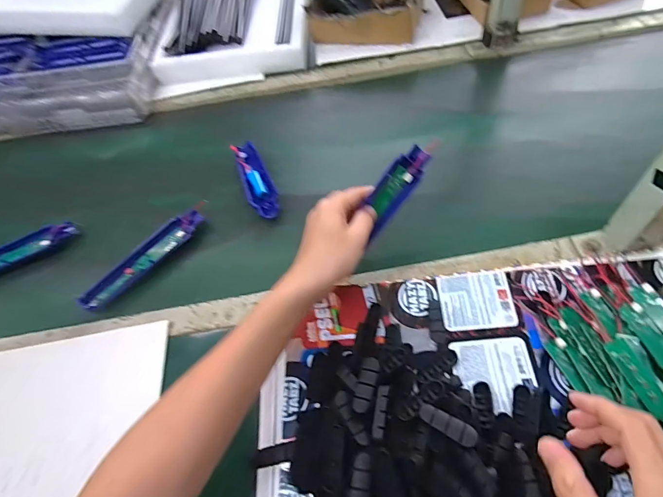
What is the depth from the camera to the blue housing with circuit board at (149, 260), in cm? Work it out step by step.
Edges: (83, 308), (201, 214)
Real size across the view: about 19.9 cm
Size in the image = sqrt((201 - 83)^2 + (308 - 214)^2) = 151 px
Focal length: about 390 px
Depth = focal length * real size / size in the image = 390 * 19.9 / 151 = 51.4 cm
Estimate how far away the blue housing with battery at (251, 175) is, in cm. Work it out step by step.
Edges: (246, 141), (271, 219)
Real size across the view: about 12.2 cm
Size in the image = sqrt((271 - 246)^2 + (219 - 141)^2) = 82 px
Depth = focal length * real size / size in the image = 390 * 12.2 / 82 = 58.0 cm
